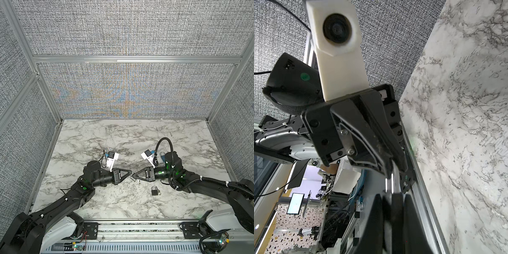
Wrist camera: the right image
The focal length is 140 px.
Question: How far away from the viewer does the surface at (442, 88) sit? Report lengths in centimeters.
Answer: Approximately 35.6 centimetres.

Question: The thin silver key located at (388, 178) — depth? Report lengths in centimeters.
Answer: Approximately 9.0 centimetres.

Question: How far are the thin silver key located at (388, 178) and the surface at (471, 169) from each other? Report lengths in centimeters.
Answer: Approximately 20.4 centimetres.

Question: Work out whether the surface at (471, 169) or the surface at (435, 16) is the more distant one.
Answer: The surface at (435, 16).

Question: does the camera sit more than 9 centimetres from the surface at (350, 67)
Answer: Yes.

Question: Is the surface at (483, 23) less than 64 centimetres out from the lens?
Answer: Yes.

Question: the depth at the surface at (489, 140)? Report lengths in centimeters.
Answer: Approximately 20.6 centimetres.

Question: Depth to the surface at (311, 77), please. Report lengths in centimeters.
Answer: Approximately 20.3 centimetres.

